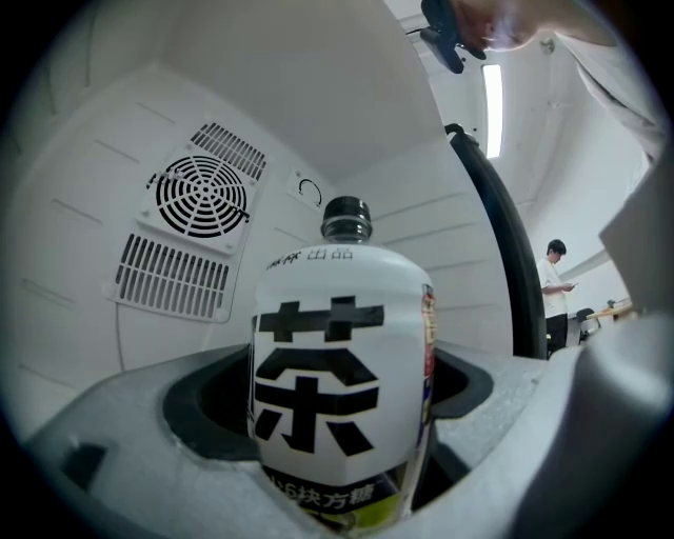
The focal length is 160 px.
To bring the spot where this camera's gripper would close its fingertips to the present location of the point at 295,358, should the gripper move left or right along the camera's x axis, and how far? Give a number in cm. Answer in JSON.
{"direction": "left", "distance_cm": 3.0}

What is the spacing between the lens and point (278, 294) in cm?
9.4

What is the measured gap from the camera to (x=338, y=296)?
8.4 cm

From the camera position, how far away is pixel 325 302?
0.274 feet

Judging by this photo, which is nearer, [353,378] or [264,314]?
[353,378]

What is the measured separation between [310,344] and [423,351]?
6.5cm

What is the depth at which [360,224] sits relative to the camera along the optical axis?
12.0 cm

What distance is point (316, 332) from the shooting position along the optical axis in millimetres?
78

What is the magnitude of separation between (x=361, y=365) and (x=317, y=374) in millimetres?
23

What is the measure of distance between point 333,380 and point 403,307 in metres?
0.05

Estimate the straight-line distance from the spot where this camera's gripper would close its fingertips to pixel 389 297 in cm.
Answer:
5.1

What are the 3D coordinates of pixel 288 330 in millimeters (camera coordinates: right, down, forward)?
(-27, 35, 83)

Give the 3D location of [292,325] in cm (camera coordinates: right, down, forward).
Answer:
(-2.5, 3.2, 8.3)

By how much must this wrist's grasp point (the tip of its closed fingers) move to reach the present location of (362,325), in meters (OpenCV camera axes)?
(0.005, -0.024, -0.033)

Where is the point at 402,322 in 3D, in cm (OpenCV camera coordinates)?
(3.5, 2.9, 7.9)

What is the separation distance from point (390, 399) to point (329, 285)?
0.07 m

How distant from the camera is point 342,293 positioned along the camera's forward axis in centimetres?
8.4

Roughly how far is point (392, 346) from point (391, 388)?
0.076ft

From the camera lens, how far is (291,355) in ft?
0.25

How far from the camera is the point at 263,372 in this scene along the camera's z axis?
0.263 feet

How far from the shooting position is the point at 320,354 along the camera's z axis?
0.243 feet

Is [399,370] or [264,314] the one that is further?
[264,314]
